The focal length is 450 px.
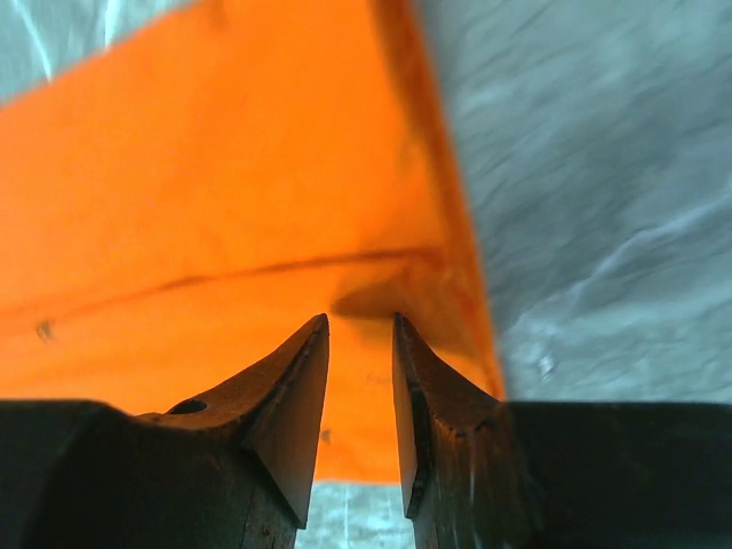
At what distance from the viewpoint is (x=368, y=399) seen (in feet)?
0.606

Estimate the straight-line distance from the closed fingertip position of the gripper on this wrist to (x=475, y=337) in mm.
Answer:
43

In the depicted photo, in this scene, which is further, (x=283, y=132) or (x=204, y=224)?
(x=204, y=224)

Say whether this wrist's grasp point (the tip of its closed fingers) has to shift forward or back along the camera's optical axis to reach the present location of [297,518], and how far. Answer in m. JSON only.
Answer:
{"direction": "back", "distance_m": 0.053}

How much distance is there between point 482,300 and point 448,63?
0.252 ft

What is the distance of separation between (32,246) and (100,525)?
20.5 centimetres

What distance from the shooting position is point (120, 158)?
0.165 m

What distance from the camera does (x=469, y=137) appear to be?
137 millimetres

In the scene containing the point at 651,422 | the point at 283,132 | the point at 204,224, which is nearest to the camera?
the point at 651,422

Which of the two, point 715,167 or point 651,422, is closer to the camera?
point 651,422

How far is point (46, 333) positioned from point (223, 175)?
0.130m

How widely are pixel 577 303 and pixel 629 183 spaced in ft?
0.137

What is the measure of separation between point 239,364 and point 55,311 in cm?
9.3

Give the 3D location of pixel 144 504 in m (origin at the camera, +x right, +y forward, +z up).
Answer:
(-0.021, 0.041, -0.022)

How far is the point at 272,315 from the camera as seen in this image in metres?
0.175

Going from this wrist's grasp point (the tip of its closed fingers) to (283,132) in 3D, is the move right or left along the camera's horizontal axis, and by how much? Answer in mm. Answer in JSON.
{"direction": "left", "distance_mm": 24}

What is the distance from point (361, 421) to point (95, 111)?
0.157 meters

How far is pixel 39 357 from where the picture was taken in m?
0.216

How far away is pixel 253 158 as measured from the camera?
0.151 meters

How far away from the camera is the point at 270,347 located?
18.3cm

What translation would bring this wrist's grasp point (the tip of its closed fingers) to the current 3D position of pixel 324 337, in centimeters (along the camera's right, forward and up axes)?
(-1.0, -1.2, -0.1)

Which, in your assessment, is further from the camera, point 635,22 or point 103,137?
point 103,137

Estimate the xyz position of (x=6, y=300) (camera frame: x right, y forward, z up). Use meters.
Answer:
(-0.175, 0.212, -0.013)

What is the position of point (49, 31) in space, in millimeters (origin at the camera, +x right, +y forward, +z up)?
(-113, 155, 84)

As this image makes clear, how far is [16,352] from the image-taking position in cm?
21.9

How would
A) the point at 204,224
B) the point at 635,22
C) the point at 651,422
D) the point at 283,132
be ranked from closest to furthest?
1. the point at 651,422
2. the point at 635,22
3. the point at 283,132
4. the point at 204,224

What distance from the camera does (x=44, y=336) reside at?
0.688 ft
